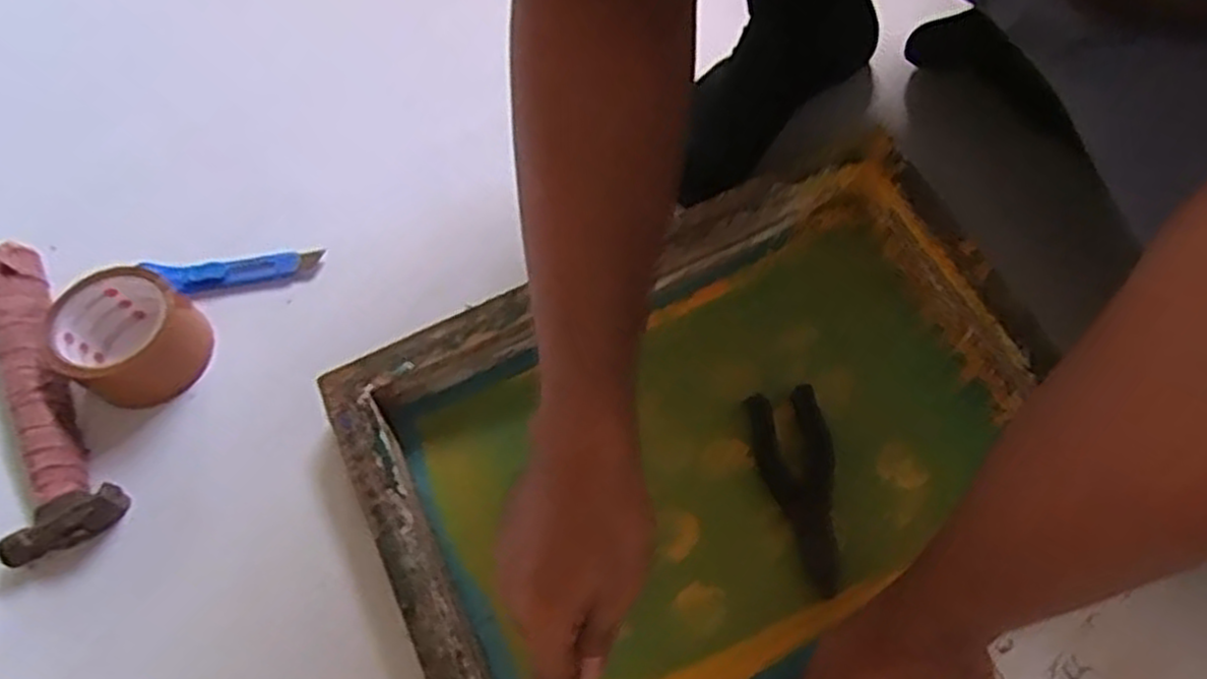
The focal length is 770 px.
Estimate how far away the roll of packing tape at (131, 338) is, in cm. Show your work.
Opposite edges: (47, 339), (215, 339)
Actual size: about 12.5 cm
Apparent size = 215 - 47 = 168 px
Distance from the camera = focal length * actual size / apparent size = 770 * 12.5 / 168 = 57.3 cm
